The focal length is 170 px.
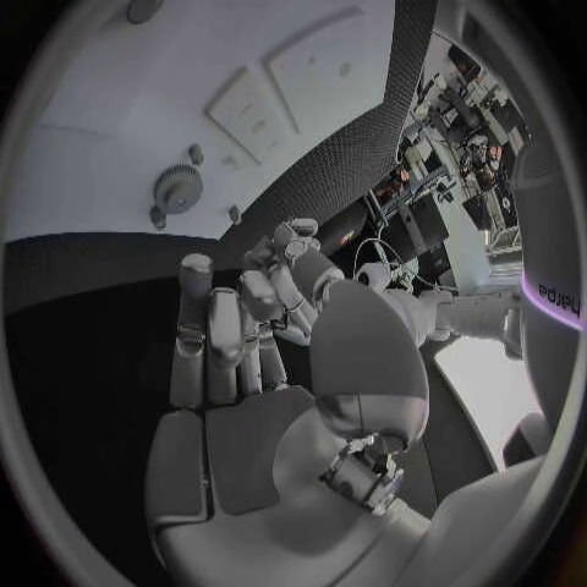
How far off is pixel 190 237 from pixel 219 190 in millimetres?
105

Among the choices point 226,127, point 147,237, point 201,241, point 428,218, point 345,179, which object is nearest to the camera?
point 226,127

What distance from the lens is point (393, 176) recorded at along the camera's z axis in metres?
1.271

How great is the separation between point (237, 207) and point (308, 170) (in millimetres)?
152

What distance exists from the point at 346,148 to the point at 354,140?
2.2 cm

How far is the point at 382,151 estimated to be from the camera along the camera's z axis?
13.18 inches

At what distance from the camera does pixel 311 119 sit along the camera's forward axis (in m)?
0.177

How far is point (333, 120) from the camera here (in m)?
0.194

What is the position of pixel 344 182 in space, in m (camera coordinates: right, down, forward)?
(0.162, -0.256, 0.425)

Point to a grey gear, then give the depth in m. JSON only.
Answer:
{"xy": [180, 190], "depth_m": 0.148}

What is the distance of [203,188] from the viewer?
19.1 centimetres

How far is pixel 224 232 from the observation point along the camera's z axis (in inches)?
12.81

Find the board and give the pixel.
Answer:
(111, 111)

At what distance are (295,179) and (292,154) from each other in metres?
0.072

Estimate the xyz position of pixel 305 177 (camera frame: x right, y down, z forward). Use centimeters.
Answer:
(3.5, -19.3, 31.4)

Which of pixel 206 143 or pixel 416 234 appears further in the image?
pixel 416 234

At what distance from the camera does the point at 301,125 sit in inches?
7.07

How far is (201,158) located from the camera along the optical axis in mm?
134

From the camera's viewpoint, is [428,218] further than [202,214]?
Yes
